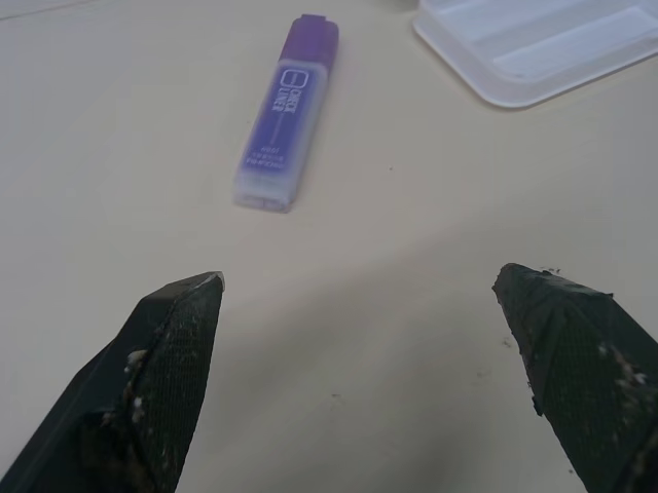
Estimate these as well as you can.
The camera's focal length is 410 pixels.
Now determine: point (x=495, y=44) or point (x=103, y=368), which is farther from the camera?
Point (x=495, y=44)
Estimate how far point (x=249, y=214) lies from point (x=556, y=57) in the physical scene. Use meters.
0.190m
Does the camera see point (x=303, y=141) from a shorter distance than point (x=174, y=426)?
No
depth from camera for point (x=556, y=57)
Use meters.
0.221m
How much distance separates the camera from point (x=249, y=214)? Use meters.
0.170m
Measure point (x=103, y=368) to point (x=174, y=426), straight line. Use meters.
0.018m
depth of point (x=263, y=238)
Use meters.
0.165m
